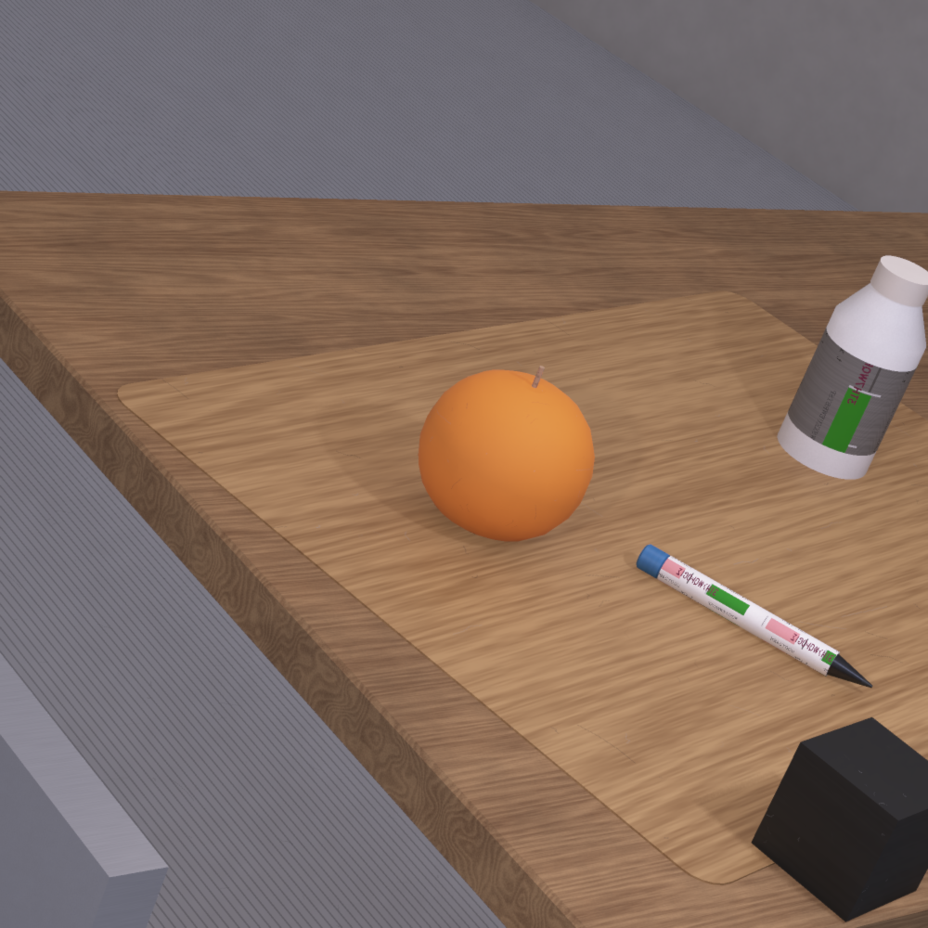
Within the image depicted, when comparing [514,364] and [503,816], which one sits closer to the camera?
[503,816]

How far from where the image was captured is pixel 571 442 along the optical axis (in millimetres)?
1199

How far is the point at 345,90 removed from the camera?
370.7 centimetres

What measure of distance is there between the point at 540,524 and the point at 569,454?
0.035 meters

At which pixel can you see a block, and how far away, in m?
(851,818), 1.051 m

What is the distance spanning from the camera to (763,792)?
1.122 meters

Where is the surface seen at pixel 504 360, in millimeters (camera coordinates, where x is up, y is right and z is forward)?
(54, 21, 1406)

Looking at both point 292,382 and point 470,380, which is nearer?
point 470,380

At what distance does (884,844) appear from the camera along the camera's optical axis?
3.419ft

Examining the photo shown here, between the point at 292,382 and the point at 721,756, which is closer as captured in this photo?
the point at 721,756

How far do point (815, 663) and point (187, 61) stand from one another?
8.225 ft

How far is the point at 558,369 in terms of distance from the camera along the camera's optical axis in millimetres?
1419

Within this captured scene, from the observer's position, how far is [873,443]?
4.659 ft

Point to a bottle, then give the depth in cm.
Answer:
(858,373), 139.5 cm

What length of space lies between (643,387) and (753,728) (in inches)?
12.40

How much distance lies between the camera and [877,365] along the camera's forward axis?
4.565 ft

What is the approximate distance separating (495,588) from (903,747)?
203mm

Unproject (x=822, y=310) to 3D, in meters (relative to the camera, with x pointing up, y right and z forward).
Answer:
(0.093, 0.216, 1.630)

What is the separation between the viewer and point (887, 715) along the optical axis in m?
1.216
